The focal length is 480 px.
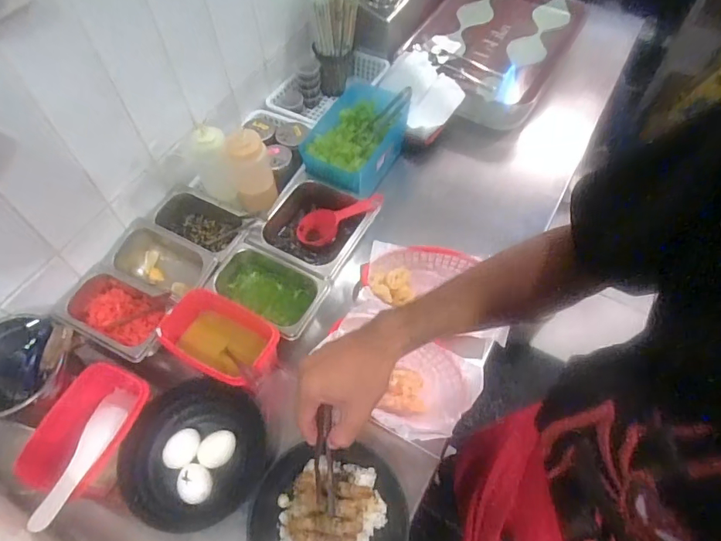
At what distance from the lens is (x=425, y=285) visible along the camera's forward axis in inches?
30.80

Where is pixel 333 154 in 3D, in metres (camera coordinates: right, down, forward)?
(-0.048, -0.207, 0.859)

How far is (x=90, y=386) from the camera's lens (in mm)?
638

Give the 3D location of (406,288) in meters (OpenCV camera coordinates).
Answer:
(0.074, 0.029, 0.772)

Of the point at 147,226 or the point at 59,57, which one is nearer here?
the point at 59,57

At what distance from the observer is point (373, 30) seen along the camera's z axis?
39.94 inches

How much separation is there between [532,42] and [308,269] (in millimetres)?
808

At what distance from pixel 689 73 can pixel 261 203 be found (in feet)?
6.038

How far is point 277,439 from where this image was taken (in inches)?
27.78

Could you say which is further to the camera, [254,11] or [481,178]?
[481,178]

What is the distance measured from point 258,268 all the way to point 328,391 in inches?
14.76

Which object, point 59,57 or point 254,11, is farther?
point 254,11

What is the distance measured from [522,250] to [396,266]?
32.2 centimetres

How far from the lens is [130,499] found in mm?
579

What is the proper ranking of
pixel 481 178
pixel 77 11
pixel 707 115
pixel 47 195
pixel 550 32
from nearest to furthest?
pixel 77 11 → pixel 47 195 → pixel 481 178 → pixel 550 32 → pixel 707 115

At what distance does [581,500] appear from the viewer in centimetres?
38.3

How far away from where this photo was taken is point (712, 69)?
71.42 inches

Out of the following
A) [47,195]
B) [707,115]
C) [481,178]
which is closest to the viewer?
[47,195]

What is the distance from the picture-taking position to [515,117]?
39.58 inches

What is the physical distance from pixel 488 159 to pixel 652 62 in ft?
4.160

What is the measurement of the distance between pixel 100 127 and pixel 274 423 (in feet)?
1.600

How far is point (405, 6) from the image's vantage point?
1064mm

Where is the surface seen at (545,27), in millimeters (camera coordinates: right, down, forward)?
(442, -579, 1152)
